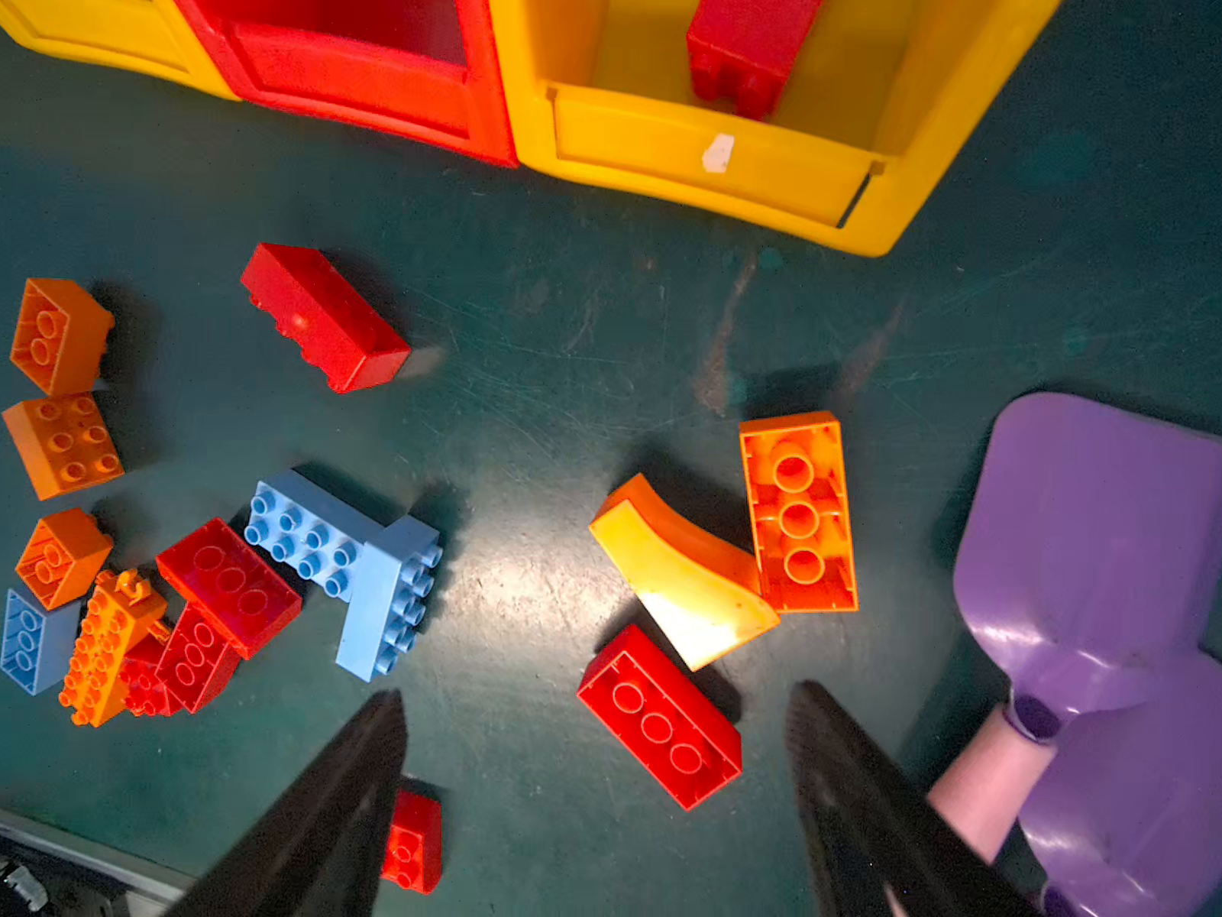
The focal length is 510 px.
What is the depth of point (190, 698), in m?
0.29
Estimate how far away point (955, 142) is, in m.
0.12
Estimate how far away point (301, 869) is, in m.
0.06
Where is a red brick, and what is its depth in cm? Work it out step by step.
Position in the image: (658, 715)
Endpoints: (630, 751), (697, 688)
Size in pixels = √((697 − 630)² + (751 − 688)²) = 92 px
Real size ≈ 3.8 cm
Distance = focal length × real size / size in pixels = 510 × 3.8 / 92 = 21.1 cm
